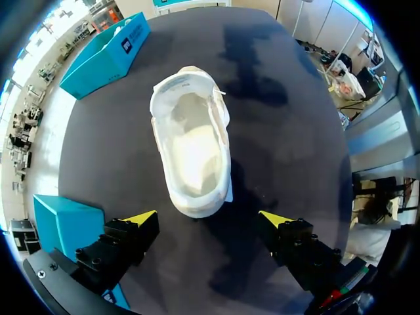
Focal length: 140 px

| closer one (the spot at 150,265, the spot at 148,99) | the spot at 150,265 |
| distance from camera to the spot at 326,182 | 223 mm |
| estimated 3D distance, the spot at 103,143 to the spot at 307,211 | 511 mm |
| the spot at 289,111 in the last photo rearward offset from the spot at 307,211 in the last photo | 44 mm |
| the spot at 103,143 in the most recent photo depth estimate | 288 mm |
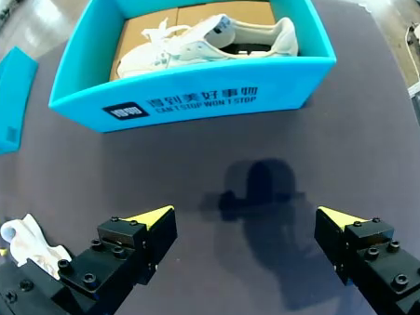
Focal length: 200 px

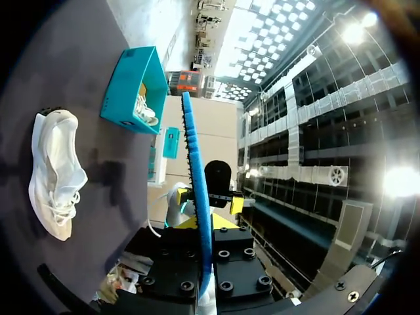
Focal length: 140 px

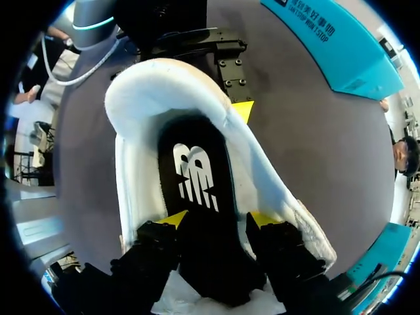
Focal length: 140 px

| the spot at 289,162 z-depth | 150 mm |
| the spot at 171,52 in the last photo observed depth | 85 mm |
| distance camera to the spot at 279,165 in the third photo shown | 6246 mm |
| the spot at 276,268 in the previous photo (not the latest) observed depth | 4439 mm |
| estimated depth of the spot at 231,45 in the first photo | 321 mm |
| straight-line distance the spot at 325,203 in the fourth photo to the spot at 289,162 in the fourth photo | 89 mm |
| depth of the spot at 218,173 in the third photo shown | 330 mm |
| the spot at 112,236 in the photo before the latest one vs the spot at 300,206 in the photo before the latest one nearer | the spot at 112,236 in the photo before the latest one |
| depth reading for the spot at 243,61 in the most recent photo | 159 mm |
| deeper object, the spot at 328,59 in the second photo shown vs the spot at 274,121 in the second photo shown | the spot at 274,121 in the second photo shown |
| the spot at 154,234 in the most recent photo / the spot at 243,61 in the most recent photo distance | 222 mm |
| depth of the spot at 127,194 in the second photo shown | 316 mm |
